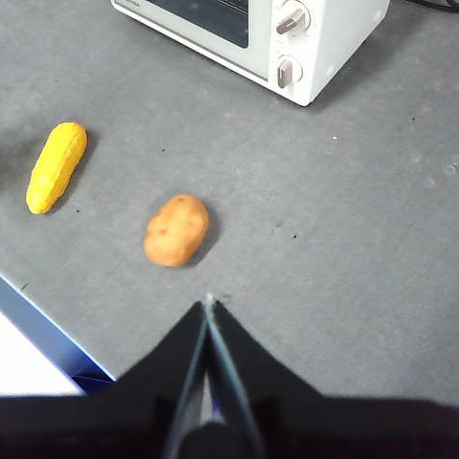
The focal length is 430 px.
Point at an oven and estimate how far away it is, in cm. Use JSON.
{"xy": [278, 32], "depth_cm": 47.3}
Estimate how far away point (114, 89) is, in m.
0.634
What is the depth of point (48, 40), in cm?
68.7
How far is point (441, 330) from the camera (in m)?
0.454
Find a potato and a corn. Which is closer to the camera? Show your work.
Potato: at (175, 230), depth: about 47.0 cm
Corn: at (56, 165), depth: about 53.7 cm
Compare the depths: 47.0 < 53.7
Closer: potato
